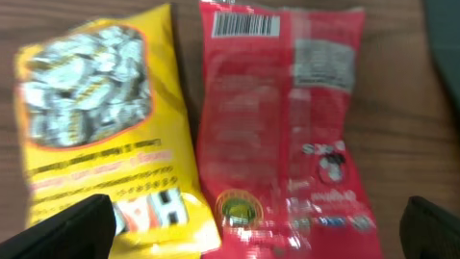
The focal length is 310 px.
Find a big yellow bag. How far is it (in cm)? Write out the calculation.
Position in the image: (102, 111)
Endpoints: (25, 172), (188, 137)
Apparent size = √((188 - 25)² + (172 - 137)²) = 167 px
Actual size ≈ 9.6 cm
Distance from the camera = focal length · actual size / apparent size = 310 · 9.6 / 167 = 17.8 cm
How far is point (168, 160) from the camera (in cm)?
17.8
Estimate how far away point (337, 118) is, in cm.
18.6
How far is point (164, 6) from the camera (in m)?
0.22
